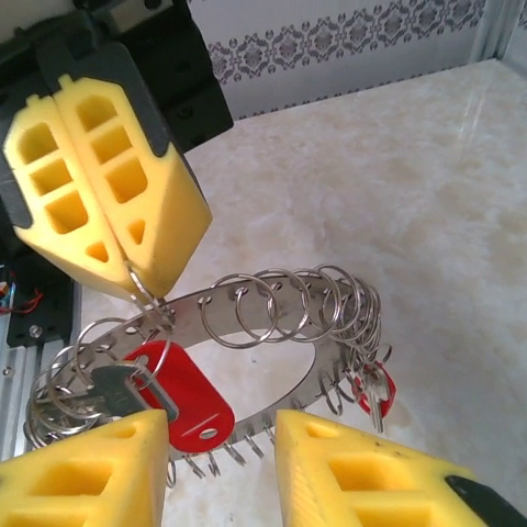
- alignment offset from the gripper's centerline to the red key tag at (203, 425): 0.005 m left, then 0.028 m down.
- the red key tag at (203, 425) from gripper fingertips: 0.040 m.
